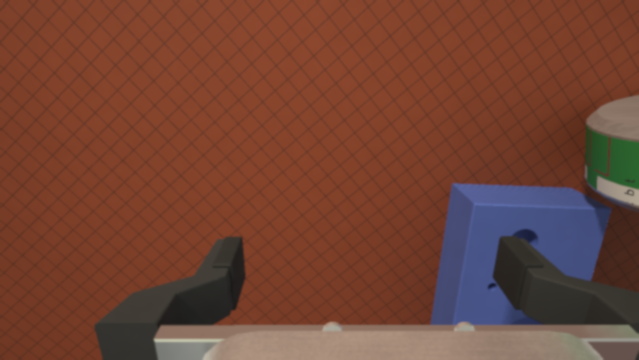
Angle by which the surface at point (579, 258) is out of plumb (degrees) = 90
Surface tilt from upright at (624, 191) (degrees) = 14
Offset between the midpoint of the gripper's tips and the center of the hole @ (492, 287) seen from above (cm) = 7
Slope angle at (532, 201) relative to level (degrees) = 89
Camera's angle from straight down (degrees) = 18
